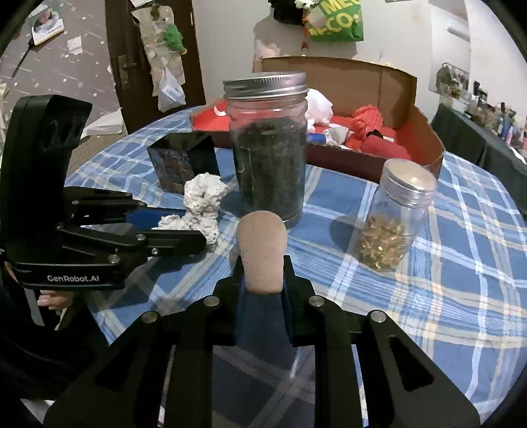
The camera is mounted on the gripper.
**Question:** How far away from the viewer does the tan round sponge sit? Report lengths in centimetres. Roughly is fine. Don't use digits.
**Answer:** eleven centimetres

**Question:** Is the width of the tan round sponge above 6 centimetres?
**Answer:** no

